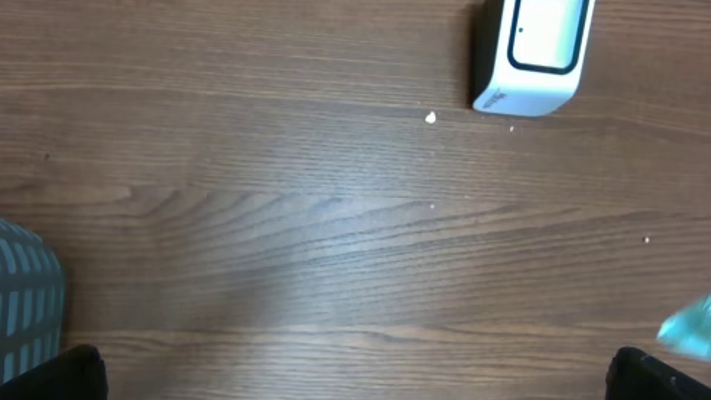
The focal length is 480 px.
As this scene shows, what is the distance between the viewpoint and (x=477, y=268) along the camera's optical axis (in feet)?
1.56

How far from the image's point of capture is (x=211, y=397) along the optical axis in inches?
16.15

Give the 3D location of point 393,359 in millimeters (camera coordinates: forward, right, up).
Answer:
(448, 36, -151)

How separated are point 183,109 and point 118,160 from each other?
0.07 metres

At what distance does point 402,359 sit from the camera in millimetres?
450

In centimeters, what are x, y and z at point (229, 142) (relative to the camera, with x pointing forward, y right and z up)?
(43.8, -11.6, 5.3)

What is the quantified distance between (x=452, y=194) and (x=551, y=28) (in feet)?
0.58

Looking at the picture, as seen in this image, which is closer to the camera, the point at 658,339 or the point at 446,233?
the point at 446,233

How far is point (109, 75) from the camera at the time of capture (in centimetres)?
42.3

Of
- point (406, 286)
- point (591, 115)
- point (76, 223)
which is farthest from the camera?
point (591, 115)

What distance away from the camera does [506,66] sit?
43.5 cm

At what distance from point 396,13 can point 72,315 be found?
41.3cm

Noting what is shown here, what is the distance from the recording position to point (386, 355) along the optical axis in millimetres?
447

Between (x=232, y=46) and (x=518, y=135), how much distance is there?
0.993ft

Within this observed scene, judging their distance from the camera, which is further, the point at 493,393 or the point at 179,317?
the point at 493,393

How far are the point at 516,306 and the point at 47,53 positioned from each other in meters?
0.50

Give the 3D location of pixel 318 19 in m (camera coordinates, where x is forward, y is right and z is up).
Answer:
(0.471, -0.036, 0.178)

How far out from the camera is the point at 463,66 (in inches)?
19.62

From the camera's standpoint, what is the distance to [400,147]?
474 mm

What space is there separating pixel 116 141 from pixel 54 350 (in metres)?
0.18

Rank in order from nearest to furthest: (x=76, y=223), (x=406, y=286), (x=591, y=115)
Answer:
(x=76, y=223) → (x=406, y=286) → (x=591, y=115)

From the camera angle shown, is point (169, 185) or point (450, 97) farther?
point (450, 97)

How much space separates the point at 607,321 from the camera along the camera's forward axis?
0.50 m
